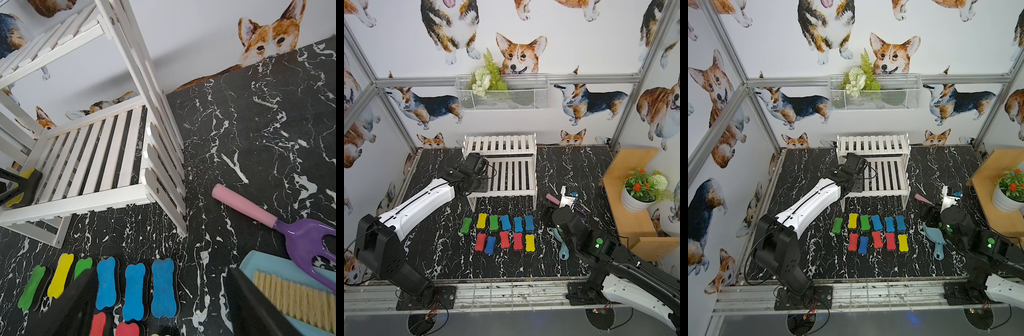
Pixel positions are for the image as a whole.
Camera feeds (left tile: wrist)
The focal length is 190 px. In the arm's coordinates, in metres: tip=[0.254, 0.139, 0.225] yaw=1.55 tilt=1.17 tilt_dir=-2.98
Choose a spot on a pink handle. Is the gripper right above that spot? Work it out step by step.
Pink handle: pixel (245, 206)
Going straight down, the gripper lands at: (229, 312)
Error right in the image: about 0.051 m
Error up in the image: about 0.125 m
Image right, in the arm's axes = (cos(yaw), sin(yaw)) = (cos(1.55), sin(1.55)) = (0.021, 1.000)
Image up, in the arm's axes = (-sin(yaw), cos(yaw)) = (-1.000, 0.021)
Move = error right * image right + error up * image up = 0.051 * (0.021, 1.000) + 0.125 * (-1.000, 0.021) = (-0.124, 0.054) m
Goal = tip + move = (0.254, 0.139) + (-0.124, 0.054) = (0.130, 0.193) m
Length of the move = sqrt((-0.124)^2 + 0.054^2) = 0.135 m
Lined up (within 0.02 m)? 0.135 >= 0.02, so no
